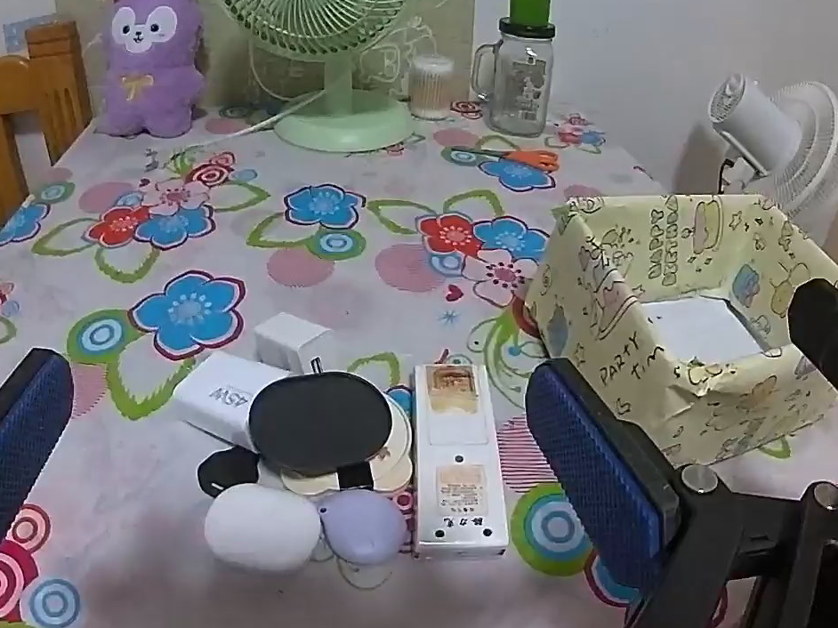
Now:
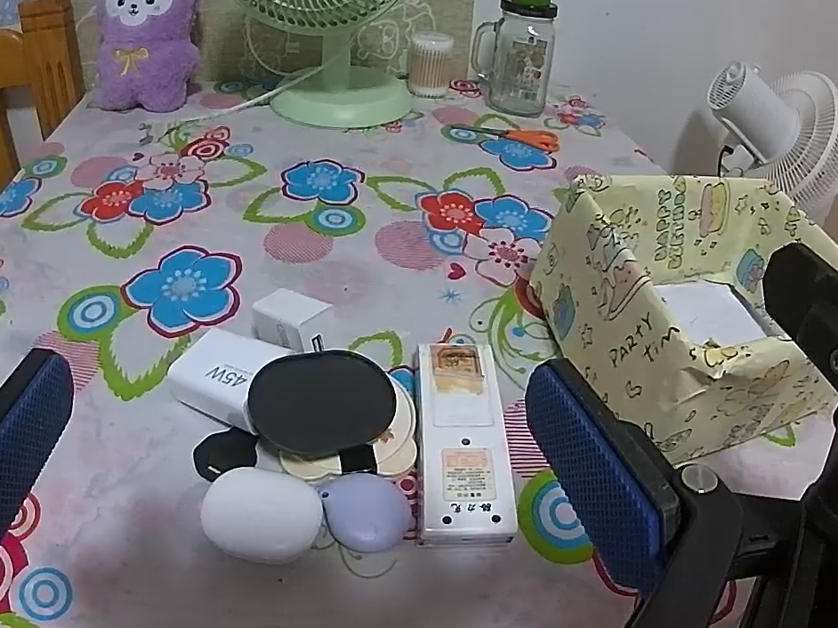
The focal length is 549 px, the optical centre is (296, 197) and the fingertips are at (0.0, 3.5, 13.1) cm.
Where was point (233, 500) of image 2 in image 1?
[234, 514]
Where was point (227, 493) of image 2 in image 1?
[228, 507]
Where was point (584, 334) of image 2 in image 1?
[577, 352]
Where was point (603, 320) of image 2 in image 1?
[594, 339]
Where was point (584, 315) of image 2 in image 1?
[577, 334]
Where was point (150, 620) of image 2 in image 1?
out of view
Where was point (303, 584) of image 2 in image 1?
[302, 596]
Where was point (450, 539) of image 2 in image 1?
[444, 552]
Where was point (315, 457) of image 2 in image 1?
[314, 474]
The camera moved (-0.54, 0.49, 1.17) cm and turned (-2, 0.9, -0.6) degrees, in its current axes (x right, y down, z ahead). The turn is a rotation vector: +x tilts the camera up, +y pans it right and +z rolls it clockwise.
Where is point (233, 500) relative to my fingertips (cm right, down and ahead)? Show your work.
Match in image 1: (234, 514)
Lens distortion: too large to triangulate
Estimated depth ~ 21.7 cm
Right of the camera ~ -2.8 cm
Down from the camera ~ 13.5 cm
Offset = (right, down, depth) - fingertips = (-2.8, 13.5, 21.7) - (0.0, 3.5, 13.1) = (-2.8, 10.0, 8.6) cm
Would the fingertips close on that exact spot? no
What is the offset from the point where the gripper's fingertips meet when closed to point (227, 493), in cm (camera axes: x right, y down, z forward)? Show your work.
Match in image 1: (228, 507)
Lens distortion: too large to triangulate
Estimated depth ~ 22.0 cm
Right of the camera ~ -3.1 cm
Down from the camera ~ 13.3 cm
Offset = (right, down, depth) - fingertips = (-3.1, 13.3, 22.0) - (0.0, 3.5, 13.1) = (-3.1, 9.8, 8.9) cm
Would the fingertips close on that exact spot? no
